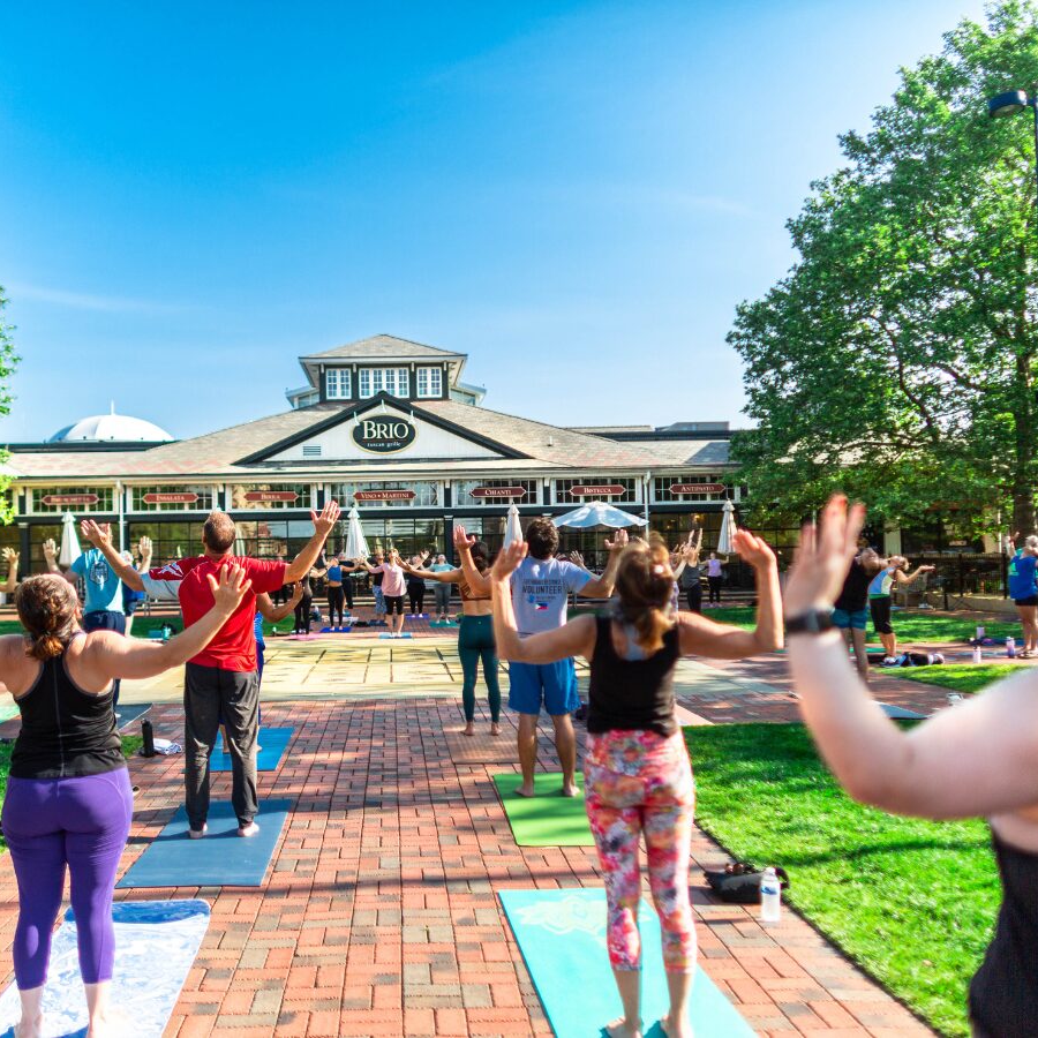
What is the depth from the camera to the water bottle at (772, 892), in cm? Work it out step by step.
Edges: (771, 866), (771, 925)
True size across the view ≈ 31.1 cm
Apparent size = 925 - 866 = 59 px
Focal length ≈ 880 px
Distance = focal length · true size / apparent size = 880 · 31.1 / 59 = 463.9 cm
